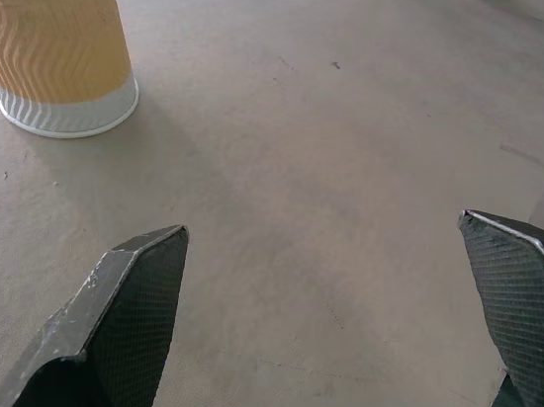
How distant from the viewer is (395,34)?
0.964 ft

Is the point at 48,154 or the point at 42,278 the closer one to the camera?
the point at 42,278

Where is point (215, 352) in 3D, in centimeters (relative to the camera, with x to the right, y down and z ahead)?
(-1.9, 4.9, 12.8)

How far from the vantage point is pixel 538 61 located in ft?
1.000

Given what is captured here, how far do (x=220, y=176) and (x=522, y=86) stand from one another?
0.240 meters

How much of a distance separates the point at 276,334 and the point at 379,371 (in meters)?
0.038

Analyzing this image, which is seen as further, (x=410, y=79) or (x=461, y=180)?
(x=410, y=79)

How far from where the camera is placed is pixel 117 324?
2.54 inches

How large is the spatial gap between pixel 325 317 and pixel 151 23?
8.13 inches

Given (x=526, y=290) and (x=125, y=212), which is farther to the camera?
(x=125, y=212)

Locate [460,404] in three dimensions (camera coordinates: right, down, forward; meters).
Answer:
(0.065, 0.069, 0.128)

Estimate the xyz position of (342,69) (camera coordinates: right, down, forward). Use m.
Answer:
(0.046, -0.086, 0.251)

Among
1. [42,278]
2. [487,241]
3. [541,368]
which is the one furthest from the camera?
[42,278]

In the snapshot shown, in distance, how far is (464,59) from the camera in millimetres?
287

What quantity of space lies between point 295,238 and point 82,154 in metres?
0.100

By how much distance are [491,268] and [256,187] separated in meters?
0.111

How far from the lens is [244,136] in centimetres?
19.8

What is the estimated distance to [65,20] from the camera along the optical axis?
146mm

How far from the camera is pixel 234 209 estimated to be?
16.8cm

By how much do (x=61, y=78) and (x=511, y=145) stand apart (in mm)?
240

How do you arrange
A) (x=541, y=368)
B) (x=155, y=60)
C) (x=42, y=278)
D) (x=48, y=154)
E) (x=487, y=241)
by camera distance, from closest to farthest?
(x=541, y=368), (x=487, y=241), (x=42, y=278), (x=48, y=154), (x=155, y=60)

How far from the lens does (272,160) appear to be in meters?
0.190

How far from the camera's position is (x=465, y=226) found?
0.331 feet
